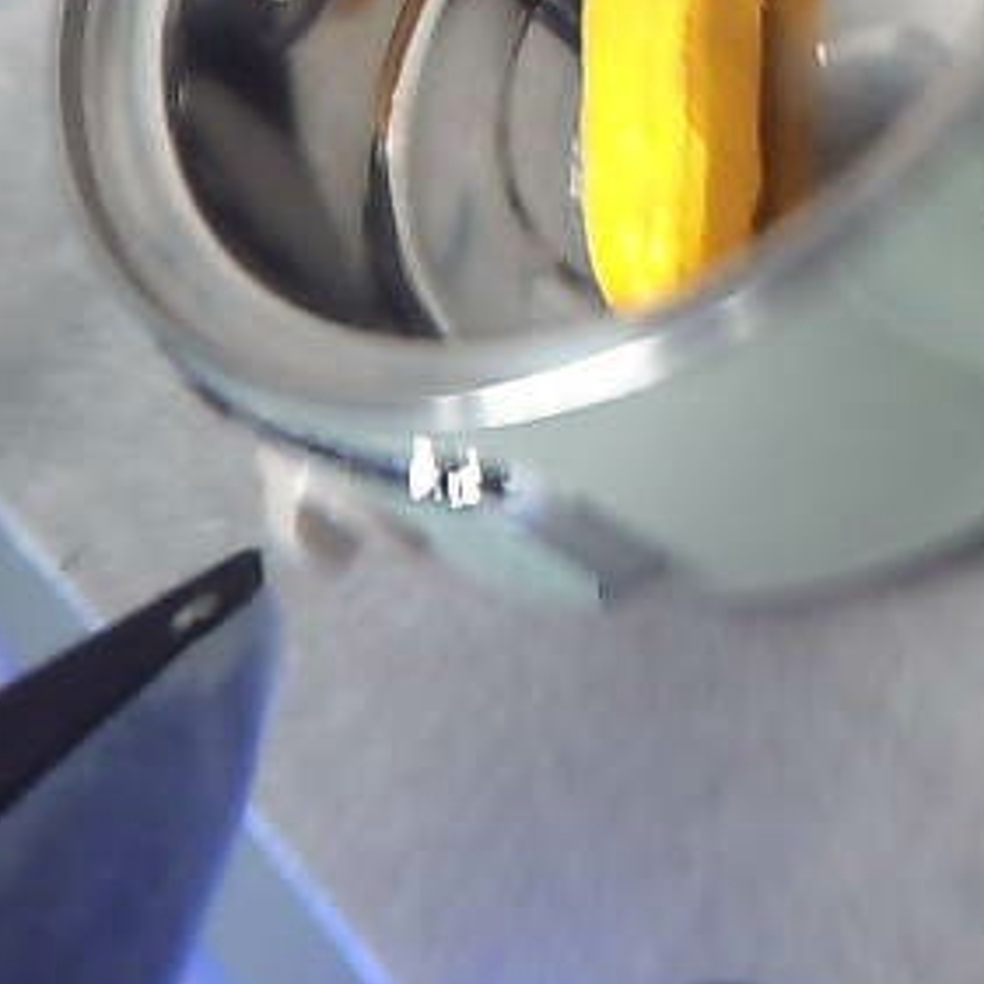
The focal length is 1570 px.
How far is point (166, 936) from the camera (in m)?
0.119
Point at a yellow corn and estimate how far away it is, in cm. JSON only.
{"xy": [677, 43], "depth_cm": 32.7}
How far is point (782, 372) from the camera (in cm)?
24.8
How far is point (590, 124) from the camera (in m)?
0.333
